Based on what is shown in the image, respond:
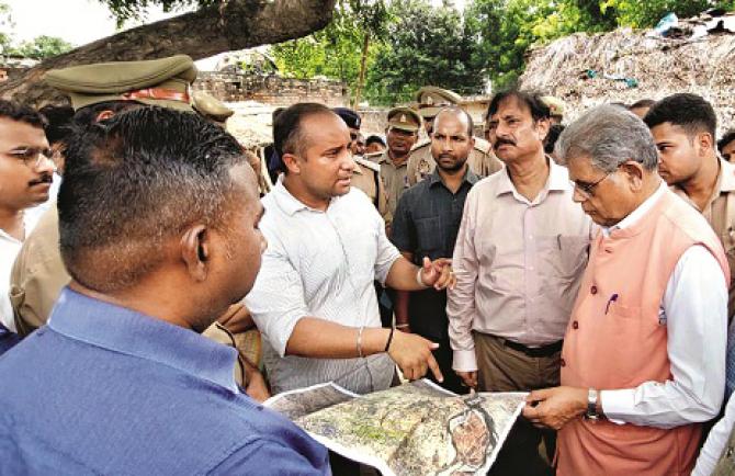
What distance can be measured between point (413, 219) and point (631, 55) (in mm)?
9415

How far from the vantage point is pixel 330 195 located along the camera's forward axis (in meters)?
2.12

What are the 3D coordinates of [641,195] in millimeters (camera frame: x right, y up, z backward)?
(987, 152, -1696)

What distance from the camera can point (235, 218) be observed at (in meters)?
0.87

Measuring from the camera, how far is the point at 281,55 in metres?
13.3

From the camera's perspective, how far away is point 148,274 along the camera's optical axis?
0.77 metres

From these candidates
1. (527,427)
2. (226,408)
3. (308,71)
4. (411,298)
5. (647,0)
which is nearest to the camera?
(226,408)

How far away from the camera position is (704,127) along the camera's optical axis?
7.78ft

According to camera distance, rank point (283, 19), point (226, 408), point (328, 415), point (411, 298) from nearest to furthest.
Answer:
point (226, 408)
point (328, 415)
point (411, 298)
point (283, 19)

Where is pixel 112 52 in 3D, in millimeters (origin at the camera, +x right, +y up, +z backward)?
(-2996, 2184, -5527)

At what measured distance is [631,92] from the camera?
9.58m

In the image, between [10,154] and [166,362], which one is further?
[10,154]

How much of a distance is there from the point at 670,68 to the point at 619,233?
9.61 meters

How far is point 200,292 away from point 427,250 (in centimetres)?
256

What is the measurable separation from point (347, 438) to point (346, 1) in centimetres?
691

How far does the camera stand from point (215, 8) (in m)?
5.52

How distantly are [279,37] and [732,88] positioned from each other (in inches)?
305

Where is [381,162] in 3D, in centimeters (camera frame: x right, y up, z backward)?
(16, 87, -545)

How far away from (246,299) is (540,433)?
1.80 meters

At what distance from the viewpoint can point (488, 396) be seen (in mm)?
1777

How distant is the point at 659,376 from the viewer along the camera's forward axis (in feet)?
5.46

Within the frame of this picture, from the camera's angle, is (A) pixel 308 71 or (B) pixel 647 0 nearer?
(B) pixel 647 0

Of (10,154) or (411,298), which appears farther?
(411,298)
